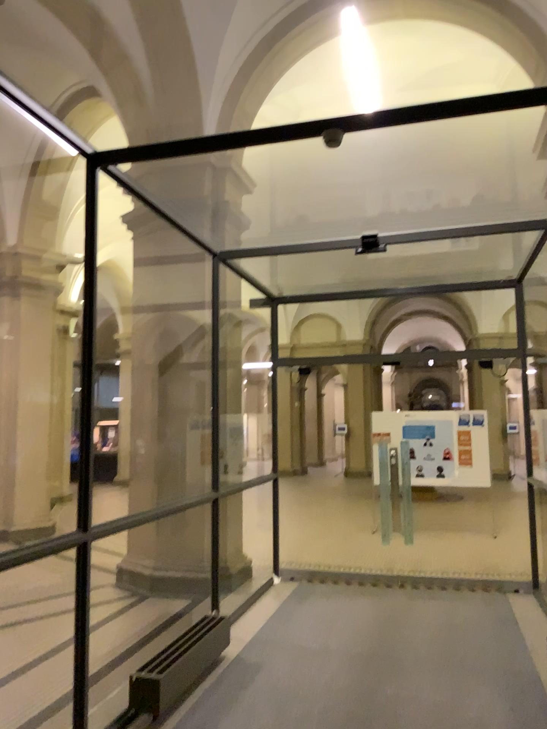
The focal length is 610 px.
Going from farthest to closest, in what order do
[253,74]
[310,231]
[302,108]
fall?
[310,231], [302,108], [253,74]

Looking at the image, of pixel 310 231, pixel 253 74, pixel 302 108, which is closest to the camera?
pixel 253 74

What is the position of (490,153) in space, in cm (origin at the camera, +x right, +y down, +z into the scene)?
(125, -117, 348)

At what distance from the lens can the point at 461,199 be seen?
3.92 meters

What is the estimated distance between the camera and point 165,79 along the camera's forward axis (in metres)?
2.70

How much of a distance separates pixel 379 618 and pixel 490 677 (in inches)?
41.9

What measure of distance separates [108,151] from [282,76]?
1.08 meters

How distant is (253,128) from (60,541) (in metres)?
2.28

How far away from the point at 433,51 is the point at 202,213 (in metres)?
2.29

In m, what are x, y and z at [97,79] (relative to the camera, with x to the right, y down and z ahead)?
(-0.76, -1.19, 2.61)

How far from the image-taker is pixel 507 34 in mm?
2418

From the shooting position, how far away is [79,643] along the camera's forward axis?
3068 mm

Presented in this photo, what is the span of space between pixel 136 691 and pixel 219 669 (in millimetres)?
1013

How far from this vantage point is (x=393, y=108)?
114 inches

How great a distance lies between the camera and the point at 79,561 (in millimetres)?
3117

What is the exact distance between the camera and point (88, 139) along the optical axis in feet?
10.6

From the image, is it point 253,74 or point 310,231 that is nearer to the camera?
point 253,74

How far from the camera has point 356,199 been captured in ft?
12.9

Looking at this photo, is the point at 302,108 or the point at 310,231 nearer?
the point at 302,108

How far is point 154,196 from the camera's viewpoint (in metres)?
3.87

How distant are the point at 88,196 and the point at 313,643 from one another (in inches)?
142

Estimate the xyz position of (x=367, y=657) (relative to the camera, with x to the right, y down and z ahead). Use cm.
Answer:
(69, 219, 441)
